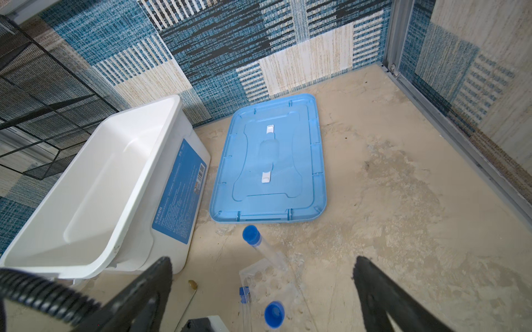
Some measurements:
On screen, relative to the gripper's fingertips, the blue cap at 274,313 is lower.
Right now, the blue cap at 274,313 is 86 mm from the gripper tips.
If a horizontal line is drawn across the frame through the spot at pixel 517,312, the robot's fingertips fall above it.
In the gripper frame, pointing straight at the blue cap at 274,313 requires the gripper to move down.
